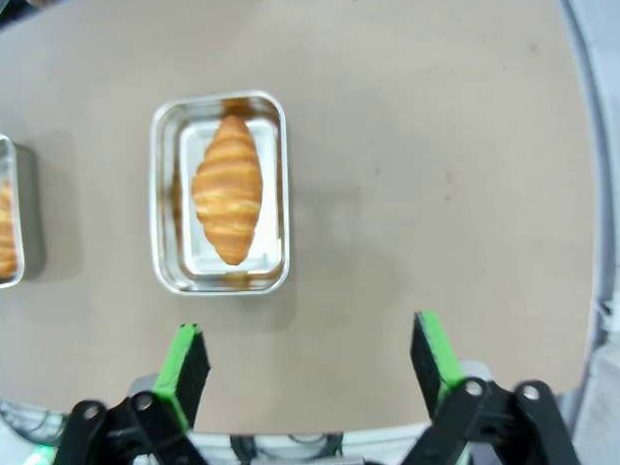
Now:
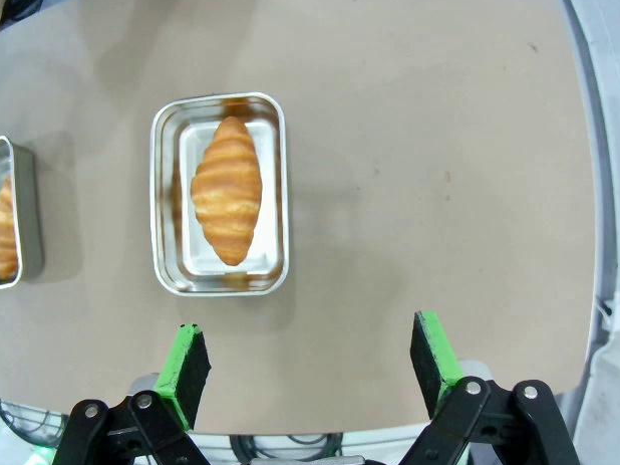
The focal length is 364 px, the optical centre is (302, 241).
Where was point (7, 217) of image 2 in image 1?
[7, 216]
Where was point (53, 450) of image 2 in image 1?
[54, 449]
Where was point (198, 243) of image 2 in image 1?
[199, 242]
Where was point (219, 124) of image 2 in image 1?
[219, 123]
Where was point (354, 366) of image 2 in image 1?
[354, 365]
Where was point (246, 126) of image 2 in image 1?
[247, 125]
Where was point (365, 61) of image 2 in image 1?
[366, 62]
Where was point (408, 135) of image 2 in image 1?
[409, 135]
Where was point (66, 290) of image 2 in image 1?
[67, 289]
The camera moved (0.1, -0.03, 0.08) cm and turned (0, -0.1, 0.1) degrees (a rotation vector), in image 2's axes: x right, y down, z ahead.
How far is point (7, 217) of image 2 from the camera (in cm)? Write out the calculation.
Same point in image 1: (7, 216)
Lens distortion: too large to triangulate
Depth ≈ 32.6 cm
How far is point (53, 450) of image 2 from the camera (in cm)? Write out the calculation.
Same point in image 1: (54, 449)
Lens distortion: too large to triangulate
Depth ≈ 52.3 cm
